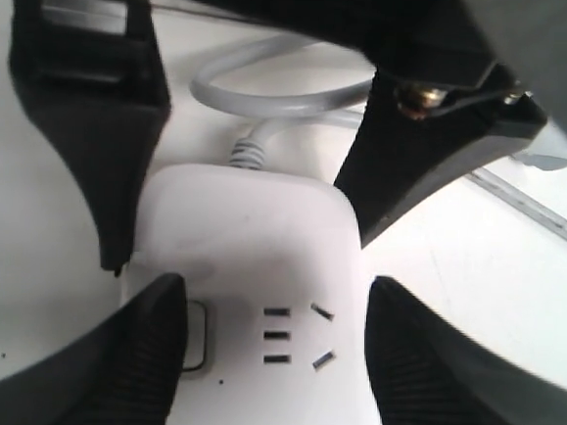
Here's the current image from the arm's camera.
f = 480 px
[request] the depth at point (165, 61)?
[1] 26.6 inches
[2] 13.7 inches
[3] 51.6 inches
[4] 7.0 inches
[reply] 4
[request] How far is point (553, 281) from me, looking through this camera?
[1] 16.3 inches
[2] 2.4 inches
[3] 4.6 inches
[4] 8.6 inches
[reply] 4
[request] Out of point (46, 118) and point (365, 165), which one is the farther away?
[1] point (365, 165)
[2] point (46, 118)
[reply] 1
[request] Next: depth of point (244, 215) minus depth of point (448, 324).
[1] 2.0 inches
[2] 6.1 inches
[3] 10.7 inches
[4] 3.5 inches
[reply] 1
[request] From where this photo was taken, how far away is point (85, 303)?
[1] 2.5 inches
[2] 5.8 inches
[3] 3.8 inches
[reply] 2
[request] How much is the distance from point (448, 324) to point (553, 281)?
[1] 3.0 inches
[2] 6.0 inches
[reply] 2
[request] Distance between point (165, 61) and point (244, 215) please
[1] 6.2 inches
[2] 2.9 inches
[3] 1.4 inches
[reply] 2
